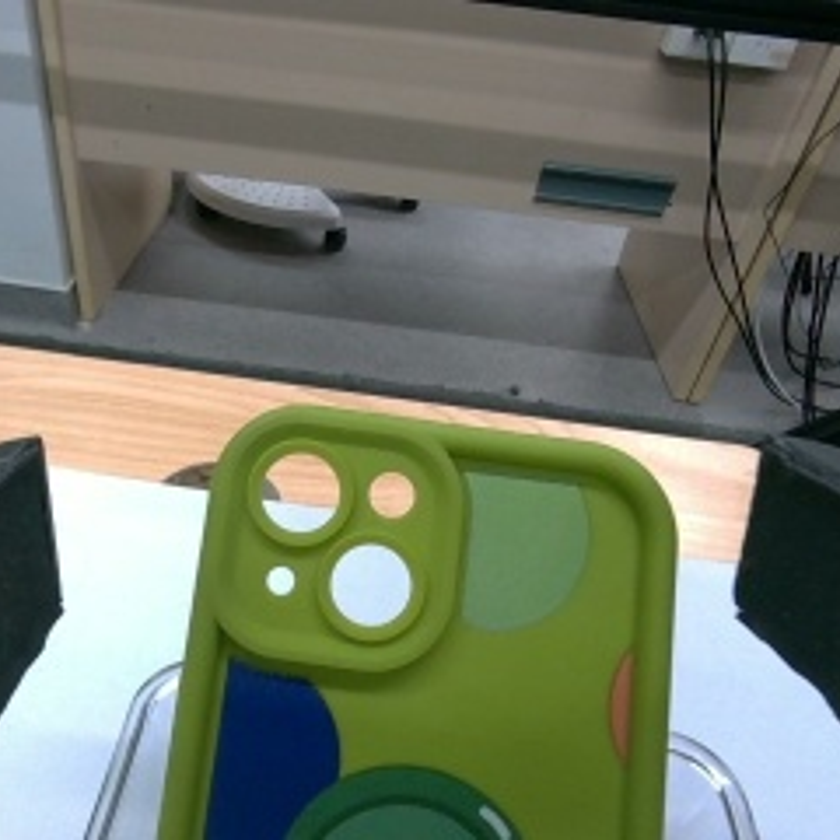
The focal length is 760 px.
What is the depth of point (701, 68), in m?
1.091
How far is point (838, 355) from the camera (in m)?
1.546
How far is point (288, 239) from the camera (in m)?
1.871
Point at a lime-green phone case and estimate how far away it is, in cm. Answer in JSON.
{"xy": [428, 666], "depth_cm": 12.1}
